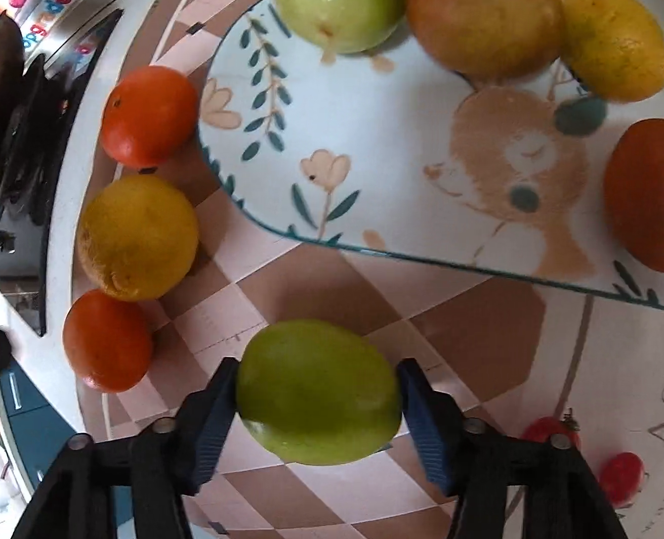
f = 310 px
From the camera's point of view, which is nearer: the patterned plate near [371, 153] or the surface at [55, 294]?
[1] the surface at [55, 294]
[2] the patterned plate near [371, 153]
[2] the patterned plate near [371, 153]
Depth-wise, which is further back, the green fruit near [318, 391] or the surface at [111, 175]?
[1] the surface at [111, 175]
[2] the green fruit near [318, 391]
[1] the surface at [111, 175]
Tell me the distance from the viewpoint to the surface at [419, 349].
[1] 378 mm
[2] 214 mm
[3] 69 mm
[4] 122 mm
[4] 122 mm
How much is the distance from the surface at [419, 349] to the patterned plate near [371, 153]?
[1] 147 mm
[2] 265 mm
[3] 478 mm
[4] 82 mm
[4] 82 mm
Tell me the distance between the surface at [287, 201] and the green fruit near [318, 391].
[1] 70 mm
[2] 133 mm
[1] 70 mm
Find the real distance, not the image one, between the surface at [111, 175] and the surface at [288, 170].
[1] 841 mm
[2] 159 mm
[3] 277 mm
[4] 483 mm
[2] 159 mm
